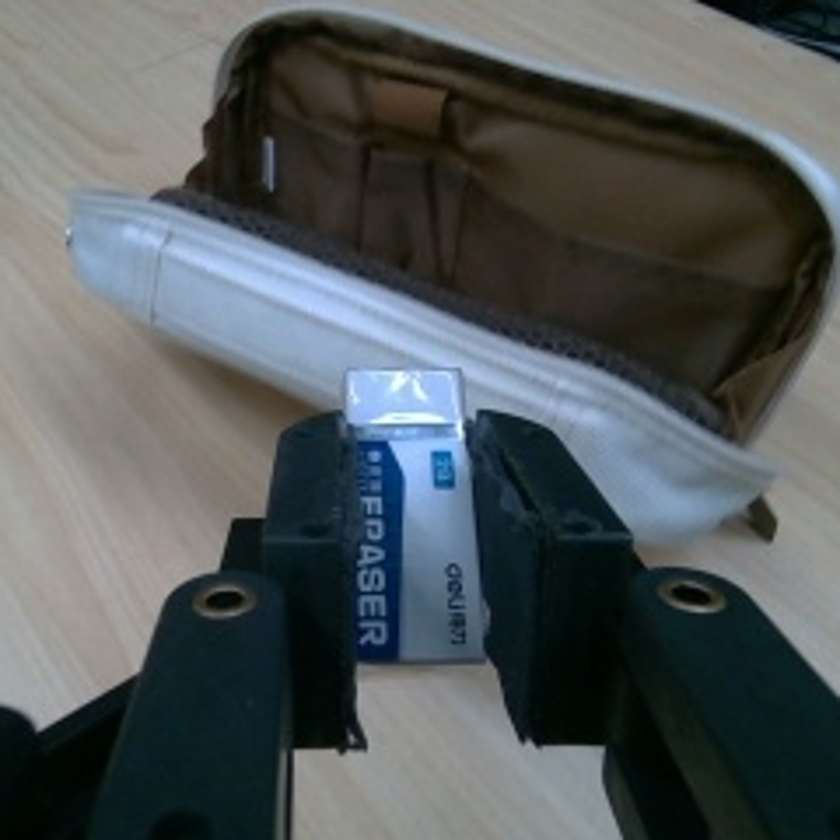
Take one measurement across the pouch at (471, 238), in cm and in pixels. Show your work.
Physical size ~ 21.3 cm
Opposite edges: (204, 128), (795, 373)
Size in pixels = sqrt((795 - 204)**2 + (373 - 128)**2) = 640 px
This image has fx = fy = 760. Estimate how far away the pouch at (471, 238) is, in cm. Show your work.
Distance = focal length * physical size / size in pixels = 760 * 21.3 / 640 = 25.3 cm
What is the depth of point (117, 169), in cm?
36.8
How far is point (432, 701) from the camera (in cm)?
21.7
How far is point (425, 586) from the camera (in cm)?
9.4
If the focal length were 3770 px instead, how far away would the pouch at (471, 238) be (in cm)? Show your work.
Distance = focal length * physical size / size in pixels = 3770 * 21.3 / 640 = 125.5 cm
